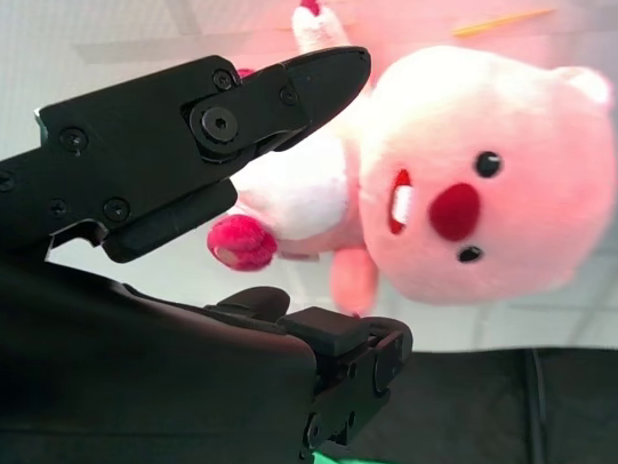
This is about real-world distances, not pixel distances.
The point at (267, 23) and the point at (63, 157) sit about seven inches from each other.
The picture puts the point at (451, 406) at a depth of thirty-one inches.
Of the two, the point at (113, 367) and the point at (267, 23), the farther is the point at (267, 23).
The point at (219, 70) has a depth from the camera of three inches.
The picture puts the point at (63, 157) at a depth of three inches.
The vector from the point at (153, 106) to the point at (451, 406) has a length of thirty-three inches.
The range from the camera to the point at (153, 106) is three inches.
